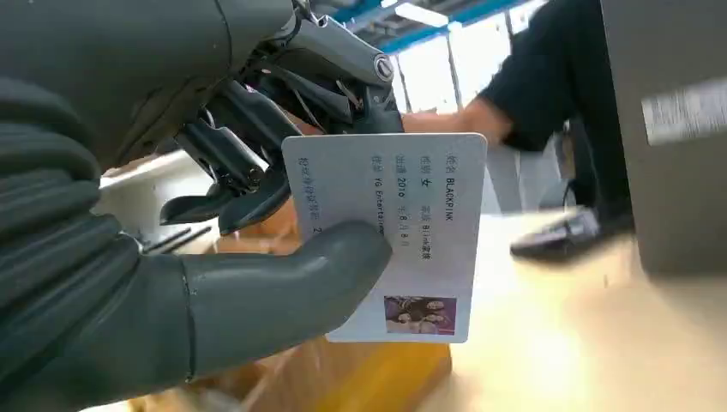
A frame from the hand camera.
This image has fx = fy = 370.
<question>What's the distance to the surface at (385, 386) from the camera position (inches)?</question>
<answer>8.9</answer>
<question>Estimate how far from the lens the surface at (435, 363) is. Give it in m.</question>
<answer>0.267</answer>
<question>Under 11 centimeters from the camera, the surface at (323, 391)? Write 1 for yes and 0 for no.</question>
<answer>0</answer>
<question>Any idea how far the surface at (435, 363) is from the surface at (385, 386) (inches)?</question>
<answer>2.2</answer>
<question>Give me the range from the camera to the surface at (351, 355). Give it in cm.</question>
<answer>20.6</answer>
